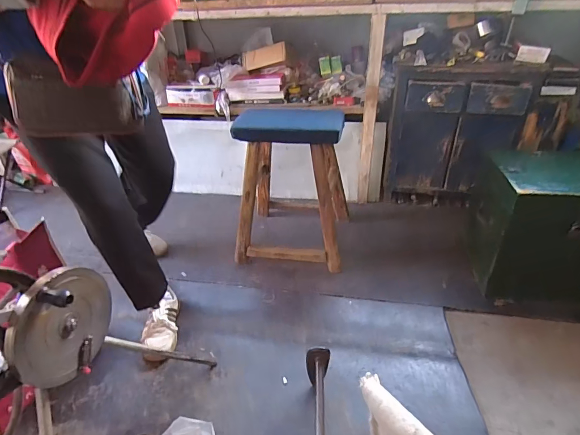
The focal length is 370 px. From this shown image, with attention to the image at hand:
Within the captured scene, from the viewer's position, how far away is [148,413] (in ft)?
2.74

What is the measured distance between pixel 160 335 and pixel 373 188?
977mm

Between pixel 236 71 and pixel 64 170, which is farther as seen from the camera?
pixel 236 71

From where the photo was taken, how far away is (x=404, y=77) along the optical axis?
1.24m

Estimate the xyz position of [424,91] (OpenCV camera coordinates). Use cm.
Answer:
(44.9, -42.1, 123.1)

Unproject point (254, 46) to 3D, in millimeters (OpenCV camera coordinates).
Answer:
(-136, -657, 1415)

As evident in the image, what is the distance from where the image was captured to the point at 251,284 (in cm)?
117.6

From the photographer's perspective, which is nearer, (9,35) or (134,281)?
(9,35)

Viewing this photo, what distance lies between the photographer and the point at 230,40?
4.921 feet

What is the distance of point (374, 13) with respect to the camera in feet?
3.65

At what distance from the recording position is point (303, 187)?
1.56 m

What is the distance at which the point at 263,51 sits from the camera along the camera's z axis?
136.4 cm

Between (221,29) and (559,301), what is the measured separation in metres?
1.50

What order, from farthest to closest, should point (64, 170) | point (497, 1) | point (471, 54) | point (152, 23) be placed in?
1. point (471, 54)
2. point (497, 1)
3. point (64, 170)
4. point (152, 23)

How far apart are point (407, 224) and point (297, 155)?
0.51 m

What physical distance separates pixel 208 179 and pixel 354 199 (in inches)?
24.61

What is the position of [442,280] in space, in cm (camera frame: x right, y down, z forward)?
(48.3, 20.0, 116.6)

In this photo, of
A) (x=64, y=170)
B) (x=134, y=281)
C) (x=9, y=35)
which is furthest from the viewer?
(x=134, y=281)

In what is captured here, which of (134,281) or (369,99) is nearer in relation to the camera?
(134,281)

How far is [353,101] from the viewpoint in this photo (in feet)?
4.48

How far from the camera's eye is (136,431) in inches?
31.59

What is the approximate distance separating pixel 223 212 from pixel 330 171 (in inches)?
19.25

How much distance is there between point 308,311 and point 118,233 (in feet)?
1.84
